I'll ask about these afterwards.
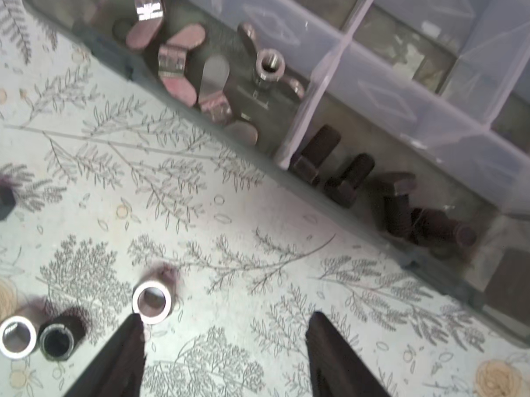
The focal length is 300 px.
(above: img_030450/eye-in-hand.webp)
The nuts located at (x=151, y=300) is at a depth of 7.3 inches.
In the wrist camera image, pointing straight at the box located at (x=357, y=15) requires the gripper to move up.
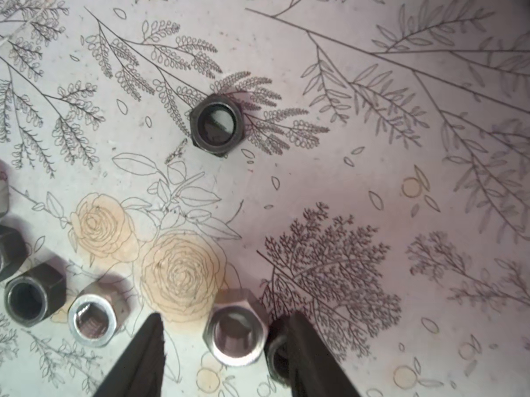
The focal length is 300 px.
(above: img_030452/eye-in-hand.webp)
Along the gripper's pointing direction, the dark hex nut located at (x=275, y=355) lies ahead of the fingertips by 0.4 inches.
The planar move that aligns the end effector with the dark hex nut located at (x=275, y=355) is 0.8 inches right and 1.0 inches down.
